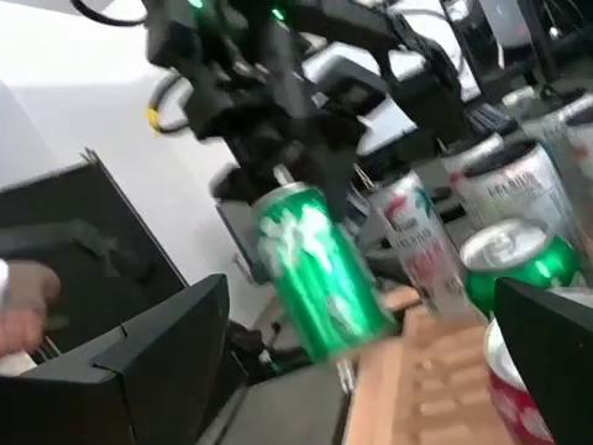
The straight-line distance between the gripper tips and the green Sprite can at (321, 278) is 6 in.
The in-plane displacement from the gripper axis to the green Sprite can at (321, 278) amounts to 1 in to the left and 3 in down.
